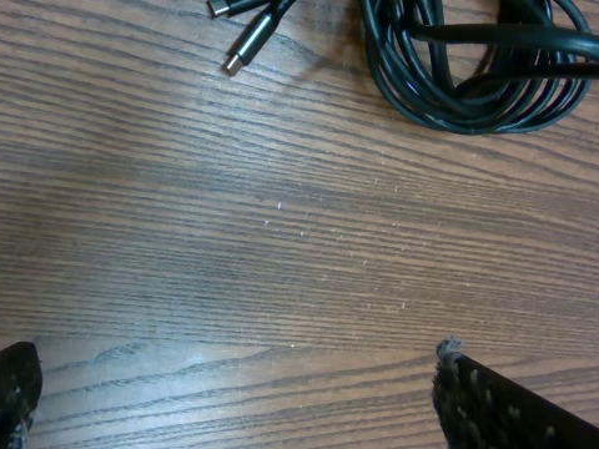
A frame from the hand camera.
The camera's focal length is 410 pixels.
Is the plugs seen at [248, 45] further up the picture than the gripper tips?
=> Yes
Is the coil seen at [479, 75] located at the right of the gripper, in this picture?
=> Yes
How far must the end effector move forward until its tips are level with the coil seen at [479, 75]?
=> 13.3 cm
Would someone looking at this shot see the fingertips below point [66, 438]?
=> No
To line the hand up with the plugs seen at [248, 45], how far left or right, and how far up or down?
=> 0.3 cm right, then 6.5 cm up
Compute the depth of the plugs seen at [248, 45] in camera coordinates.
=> 17.4 cm
